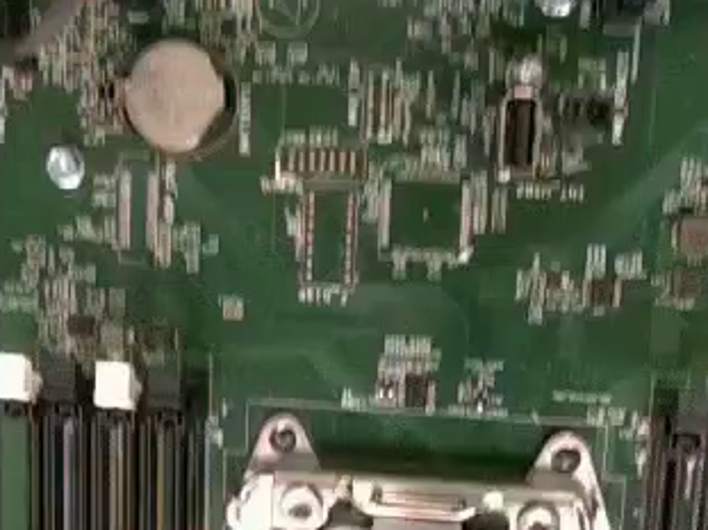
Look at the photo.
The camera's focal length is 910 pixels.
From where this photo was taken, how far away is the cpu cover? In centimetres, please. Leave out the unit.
17.5

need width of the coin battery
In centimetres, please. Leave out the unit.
1.9

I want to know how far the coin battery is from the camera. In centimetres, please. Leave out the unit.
17.0

